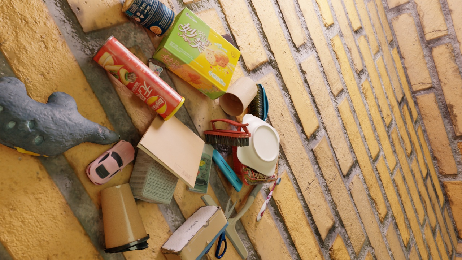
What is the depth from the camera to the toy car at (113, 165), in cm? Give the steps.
Opposite edges: (89, 178), (132, 146)
True span across the line of sight ≈ 11.9 cm
Span in pixels = sqrt((132 - 89)^2 + (178 - 146)^2) = 54 px
Focal length ≈ 330 px
Distance = focal length * true span / span in pixels = 330 * 11.9 / 54 = 72.7 cm
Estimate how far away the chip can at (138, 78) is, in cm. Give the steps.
Opposite edges: (101, 46), (177, 111)
True span across the line of sight ≈ 22.9 cm
Span in pixels = sqrt((177 - 101)^2 + (111 - 46)^2) = 100 px
Distance = focal length * true span / span in pixels = 330 * 22.9 / 100 = 75.6 cm
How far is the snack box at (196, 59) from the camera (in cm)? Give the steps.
Opposite edges: (165, 34), (230, 81)
True span across the line of sight ≈ 22.1 cm
Span in pixels = sqrt((230 - 165)^2 + (81 - 34)^2) = 80 px
Distance = focal length * true span / span in pixels = 330 * 22.1 / 80 = 91.2 cm
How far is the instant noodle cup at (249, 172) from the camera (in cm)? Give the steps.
Opposite edges: (233, 161), (277, 178)
True span across the line of sight ≈ 14.8 cm
Span in pixels = sqrt((277 - 233)^2 + (178 - 161)^2) = 47 px
Distance = focal length * true span / span in pixels = 330 * 14.8 / 47 = 103.9 cm
